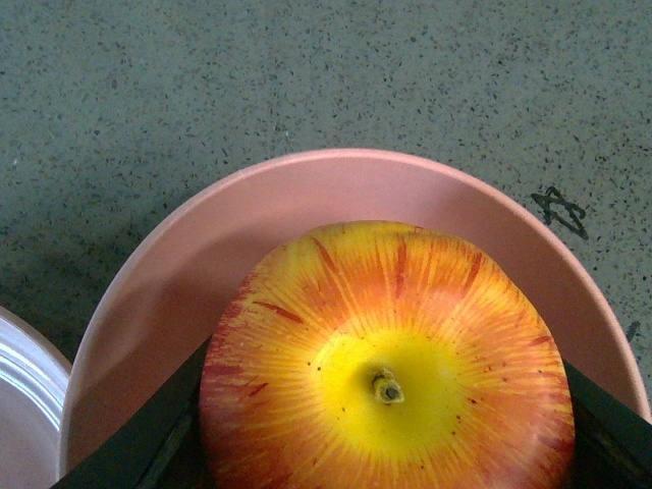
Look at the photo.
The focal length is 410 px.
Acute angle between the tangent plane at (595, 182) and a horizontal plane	0°
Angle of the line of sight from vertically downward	23°
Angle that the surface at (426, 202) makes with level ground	66°
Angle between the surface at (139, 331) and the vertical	23°
